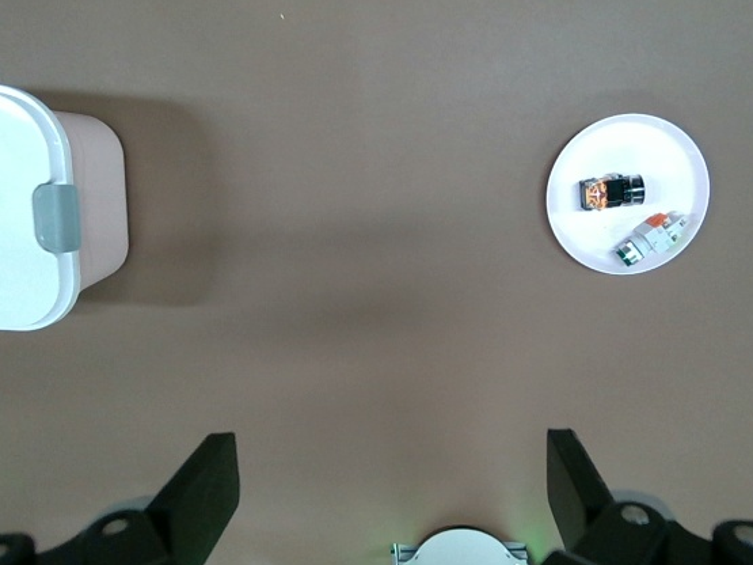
The physical width of the white plate comes out to 184 millimeters.
From the look of it, the white plate is 599 millimeters from the camera.
